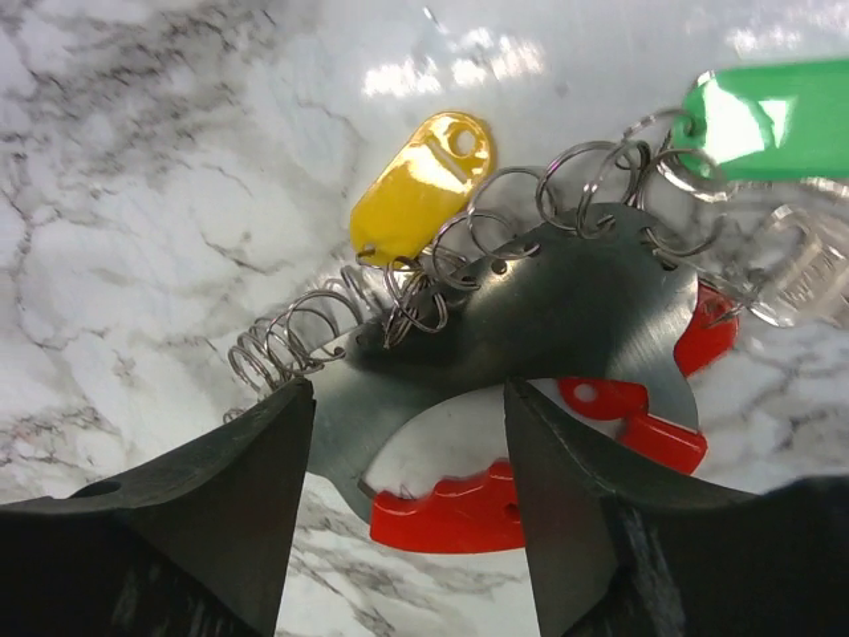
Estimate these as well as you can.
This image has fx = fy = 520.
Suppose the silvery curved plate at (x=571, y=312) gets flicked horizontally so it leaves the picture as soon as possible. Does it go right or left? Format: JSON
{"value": "right"}
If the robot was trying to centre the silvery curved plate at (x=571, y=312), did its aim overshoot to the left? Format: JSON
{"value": "yes"}
